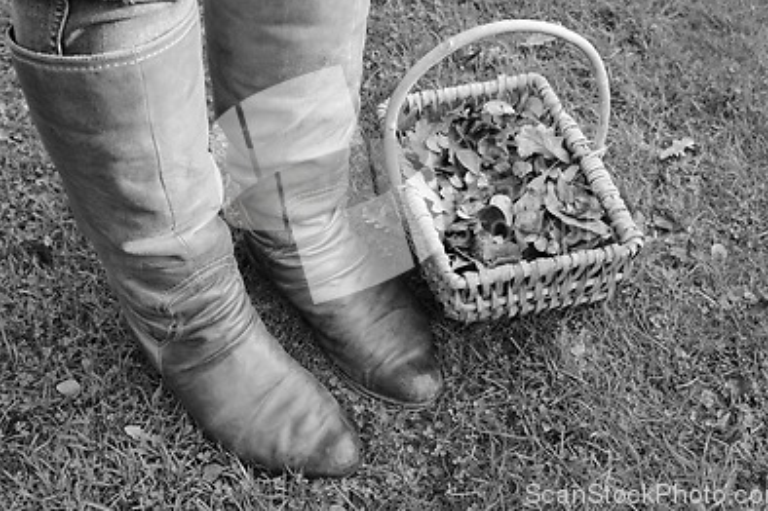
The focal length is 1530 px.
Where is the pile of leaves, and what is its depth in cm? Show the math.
Pixel: (501, 184)
Endpoints: (410, 127), (603, 244)
Size in the image = √((603 − 410)² + (244 − 127)²) = 226 px
Actual size ≈ 21.9 cm
Distance from the camera = focal length × actual size / size in the image = 1530 × 21.9 / 226 = 148.3 cm
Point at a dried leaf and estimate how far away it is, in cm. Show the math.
Pixel: (572, 219)
Endpoints: (544, 199), (609, 235)
Size in the image = √((609 − 544)² + (235 − 199)²) = 74 px
Actual size ≈ 6.9 cm
Distance from the camera = focal length × actual size / size in the image = 1530 × 6.9 / 74 = 142.7 cm
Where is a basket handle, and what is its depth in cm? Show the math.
Pixel: (470, 39)
Endpoints: (388, 106), (593, 47)
Size in the image = √((593 − 388)² + (106 − 47)²) = 213 px
Actual size ≈ 18.8 cm
Distance from the camera = focal length × actual size / size in the image = 1530 × 18.8 / 213 = 135.0 cm
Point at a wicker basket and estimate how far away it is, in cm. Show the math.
Pixel: (525, 274)
Endpoints: (462, 36), (548, 309)
Size in the image = √((548 − 462)² + (309 − 36)²) = 286 px
Actual size ≈ 26.1 cm
Distance from the camera = focal length × actual size / size in the image = 1530 × 26.1 / 286 = 139.6 cm
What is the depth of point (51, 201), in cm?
152.8
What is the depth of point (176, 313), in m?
1.283
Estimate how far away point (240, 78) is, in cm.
129.4
